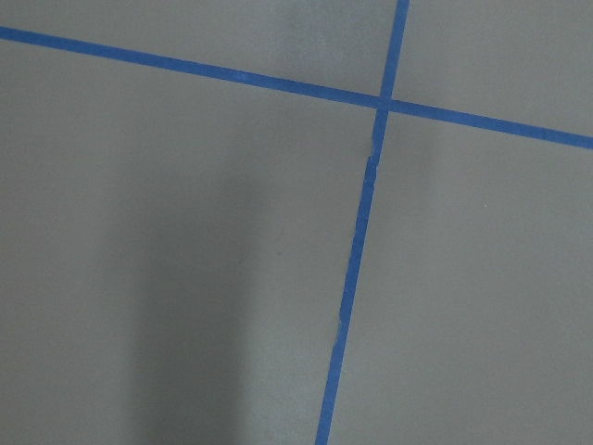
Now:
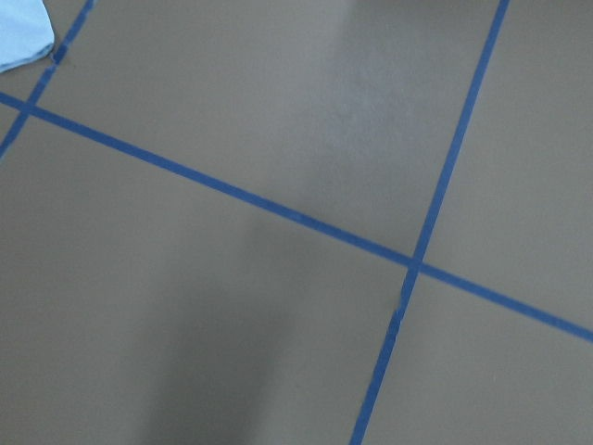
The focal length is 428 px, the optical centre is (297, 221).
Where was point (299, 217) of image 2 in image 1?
[246, 76]
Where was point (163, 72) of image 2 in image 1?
out of view
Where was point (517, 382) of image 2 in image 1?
[509, 205]
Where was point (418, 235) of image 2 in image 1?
[381, 70]
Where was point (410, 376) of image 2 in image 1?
[395, 222]
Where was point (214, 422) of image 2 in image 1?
[203, 305]
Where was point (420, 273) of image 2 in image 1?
[390, 112]
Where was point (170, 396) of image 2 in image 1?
[152, 289]
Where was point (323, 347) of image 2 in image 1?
[299, 210]
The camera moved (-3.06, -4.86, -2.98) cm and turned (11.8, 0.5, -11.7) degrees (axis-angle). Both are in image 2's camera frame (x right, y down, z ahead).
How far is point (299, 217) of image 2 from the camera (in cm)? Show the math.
Same point in image 1: (246, 76)
Lens distortion: small
With the camera's turn undone = (246, 76) rotated by (-11.8, -0.5, 11.7) degrees = (265, 161)
Parallax in y = 161 - 217 = -56 px
Pixels from centre = 161 - 221 = -60 px
Depth = (focal length * move down - pixels from centre * move ahead) / parallax = (428 * (-4.86) - (-60) * (-2.98)) / (-56) = (-2080.08 - 178.8) / (-56) = -2258.88 / (-56) = 40.3 cm
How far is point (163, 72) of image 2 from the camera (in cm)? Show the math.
Same point in image 1: out of view, so can't triangulate
Depth ≈ 43.1 cm
